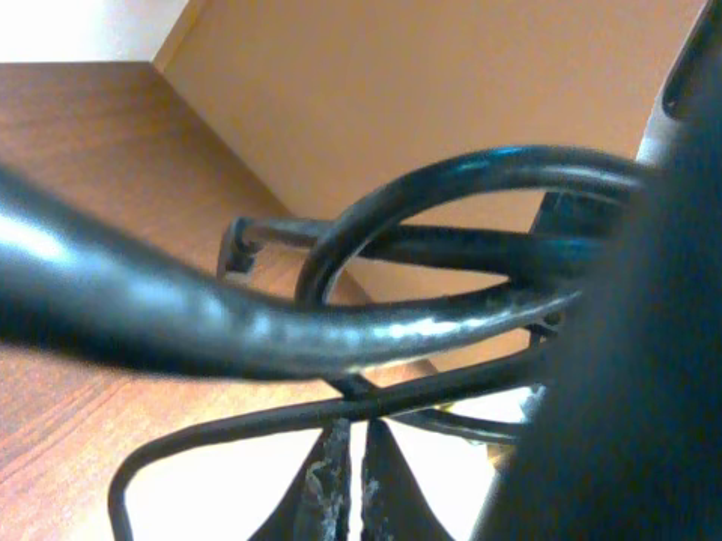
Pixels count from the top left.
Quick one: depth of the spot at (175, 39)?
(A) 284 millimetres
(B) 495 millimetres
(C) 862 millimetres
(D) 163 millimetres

(C)

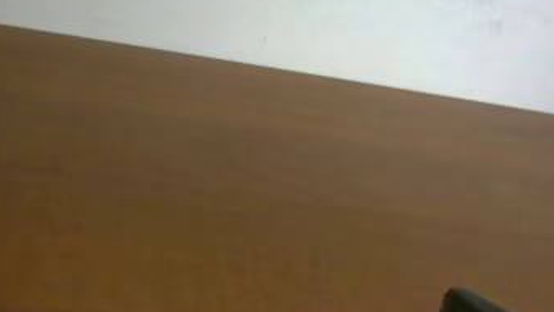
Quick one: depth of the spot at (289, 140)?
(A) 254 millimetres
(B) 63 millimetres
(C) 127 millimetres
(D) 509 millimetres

(D)

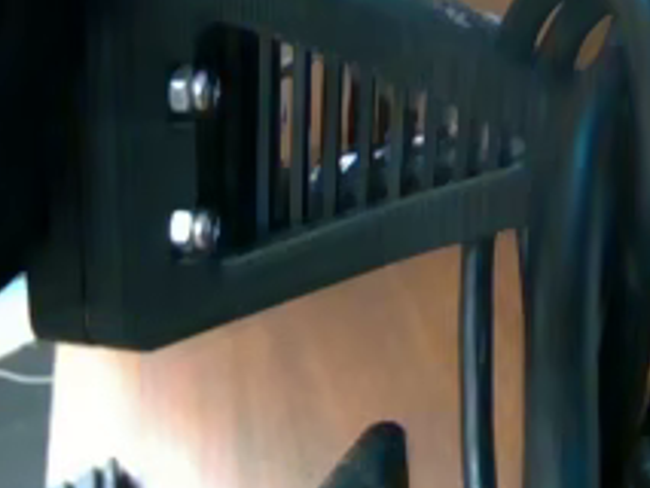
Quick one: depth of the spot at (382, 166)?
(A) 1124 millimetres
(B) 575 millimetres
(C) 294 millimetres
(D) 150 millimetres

(D)

